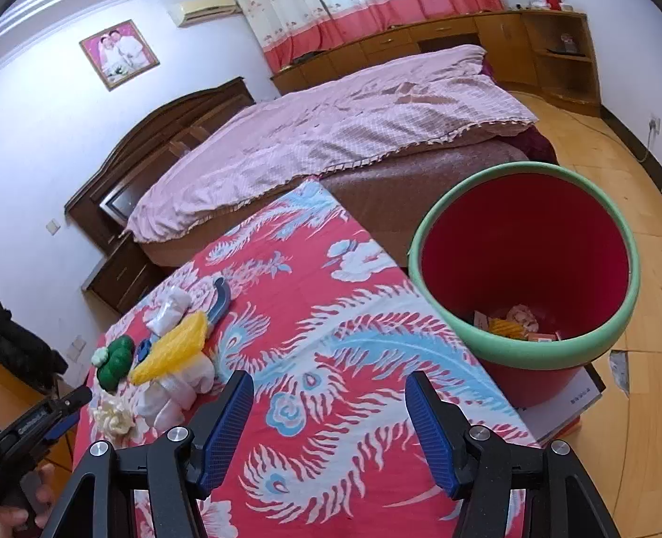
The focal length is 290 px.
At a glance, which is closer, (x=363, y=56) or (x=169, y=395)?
(x=169, y=395)

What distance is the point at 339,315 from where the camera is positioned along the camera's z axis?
0.765 feet

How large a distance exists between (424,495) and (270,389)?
140mm

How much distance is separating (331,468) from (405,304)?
127 millimetres

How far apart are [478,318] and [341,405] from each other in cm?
31.9

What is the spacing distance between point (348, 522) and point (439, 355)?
118mm

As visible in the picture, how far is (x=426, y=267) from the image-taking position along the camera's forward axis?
292 mm

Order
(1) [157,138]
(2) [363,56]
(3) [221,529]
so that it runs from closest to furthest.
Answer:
(3) [221,529] < (1) [157,138] < (2) [363,56]

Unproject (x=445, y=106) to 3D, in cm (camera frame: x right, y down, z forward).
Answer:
(25.3, -37.2, 55.0)

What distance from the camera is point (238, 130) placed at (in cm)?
185.7

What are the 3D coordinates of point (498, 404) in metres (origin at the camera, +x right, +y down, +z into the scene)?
(0.094, 0.073, 0.130)

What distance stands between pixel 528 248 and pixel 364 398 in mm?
316

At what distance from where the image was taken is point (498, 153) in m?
0.506

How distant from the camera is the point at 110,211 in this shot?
150.1cm

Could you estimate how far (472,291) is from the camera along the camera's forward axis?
1.291 ft

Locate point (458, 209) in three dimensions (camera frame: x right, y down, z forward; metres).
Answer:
(0.151, -0.074, 0.321)

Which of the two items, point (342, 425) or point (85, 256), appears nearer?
point (342, 425)

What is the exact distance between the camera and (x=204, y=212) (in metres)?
1.022

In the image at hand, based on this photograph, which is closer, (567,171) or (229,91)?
(567,171)

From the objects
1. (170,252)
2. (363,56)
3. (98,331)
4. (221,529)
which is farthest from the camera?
(363,56)

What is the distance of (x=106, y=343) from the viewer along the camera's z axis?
17.63 inches

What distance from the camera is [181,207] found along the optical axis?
3.845 ft

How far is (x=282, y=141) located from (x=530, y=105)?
1926 mm
